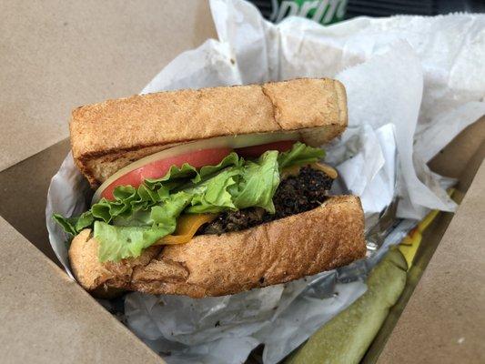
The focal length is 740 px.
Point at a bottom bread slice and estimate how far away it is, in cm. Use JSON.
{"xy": [233, 256], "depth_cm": 30.8}
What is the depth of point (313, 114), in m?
0.332
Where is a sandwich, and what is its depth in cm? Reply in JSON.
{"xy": [212, 188], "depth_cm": 30.6}
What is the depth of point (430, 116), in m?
0.428
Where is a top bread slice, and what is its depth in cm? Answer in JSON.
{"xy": [201, 119], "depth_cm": 31.7}
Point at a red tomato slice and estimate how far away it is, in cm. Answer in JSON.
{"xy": [166, 166], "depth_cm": 31.9}
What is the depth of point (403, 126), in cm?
39.9
